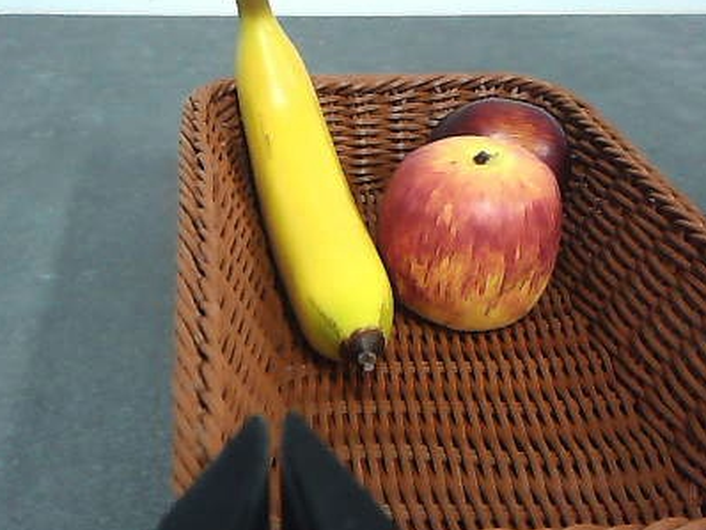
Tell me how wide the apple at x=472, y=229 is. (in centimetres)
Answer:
6.7 centimetres
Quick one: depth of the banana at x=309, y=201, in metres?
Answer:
0.322 metres
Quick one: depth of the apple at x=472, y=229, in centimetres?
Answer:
29.0 centimetres
